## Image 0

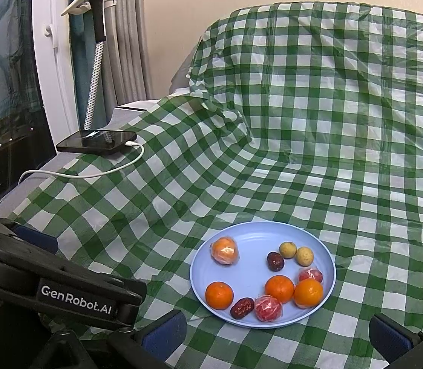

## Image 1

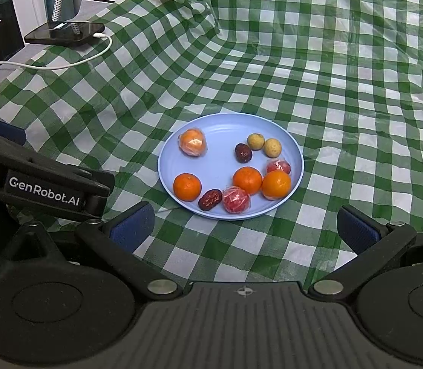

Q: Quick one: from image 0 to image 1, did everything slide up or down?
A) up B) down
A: A) up
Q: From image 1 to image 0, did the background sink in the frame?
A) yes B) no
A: A) yes
